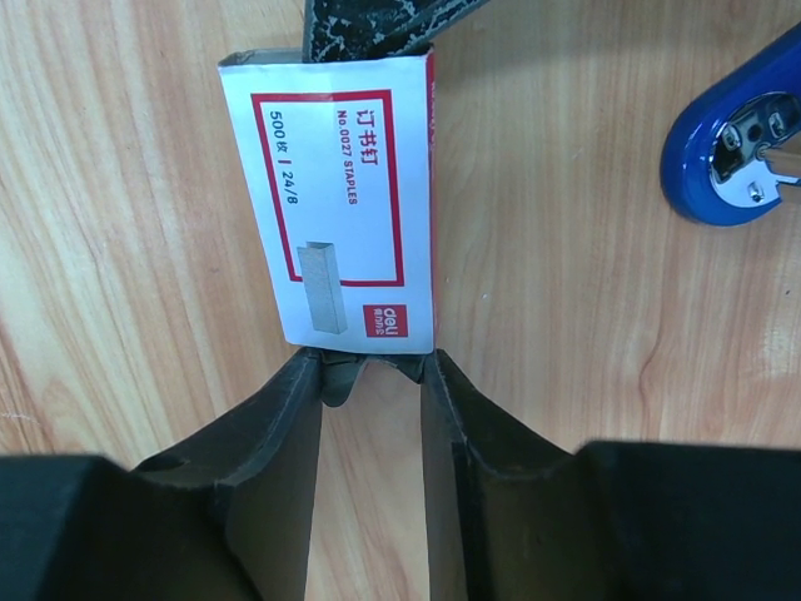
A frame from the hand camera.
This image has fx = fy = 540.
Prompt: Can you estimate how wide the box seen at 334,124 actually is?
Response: Roughly 37 millimeters

